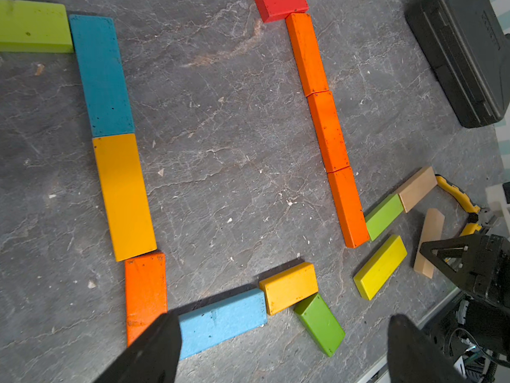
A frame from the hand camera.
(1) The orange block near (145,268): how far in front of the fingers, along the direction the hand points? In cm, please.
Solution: 10.2 centimetres
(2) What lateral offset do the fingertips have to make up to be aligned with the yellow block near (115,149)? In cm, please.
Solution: Left by 12.9 centimetres
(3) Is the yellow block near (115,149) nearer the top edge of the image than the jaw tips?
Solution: Yes
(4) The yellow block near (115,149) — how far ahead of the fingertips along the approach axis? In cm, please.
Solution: 13.9 centimetres
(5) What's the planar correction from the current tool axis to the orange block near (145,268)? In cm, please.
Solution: Left by 10.6 centimetres / down by 7.5 centimetres
